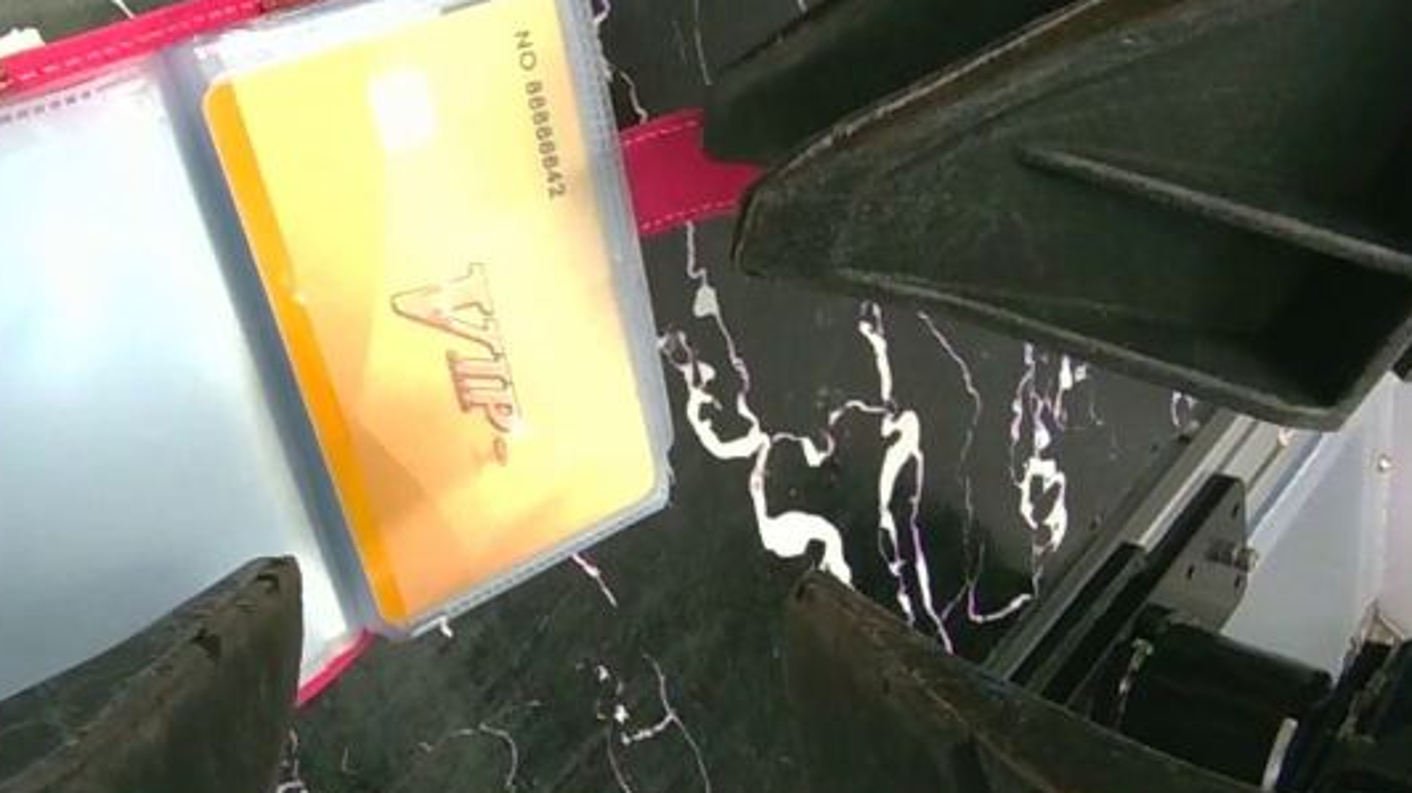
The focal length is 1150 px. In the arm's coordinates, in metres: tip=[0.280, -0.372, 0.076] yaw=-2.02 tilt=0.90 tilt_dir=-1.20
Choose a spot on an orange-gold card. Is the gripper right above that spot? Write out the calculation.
Orange-gold card: pixel (399, 141)
Spot straight below the gripper: (385, 524)
Offset right in the picture ~ 0.002 m
Offset up in the picture ~ 0.056 m
Picture right, in the arm's axes = (cos(yaw), sin(yaw)) = (cos(-2.02), sin(-2.02)) = (-0.434, -0.901)
Picture up, in the arm's axes = (-sin(yaw), cos(yaw)) = (0.901, -0.434)
Move = offset right * picture right + offset up * picture up = 0.002 * (-0.434, -0.901) + 0.056 * (0.901, -0.434) = (0.050, -0.026) m
Goal = tip + move = (0.280, -0.372) + (0.050, -0.026) = (0.330, -0.398) m
Length of the move = sqrt(0.050**2 + (-0.026)**2) = 0.056 m
Lined up (within 0.02 m)? 0.056 >= 0.02, so no
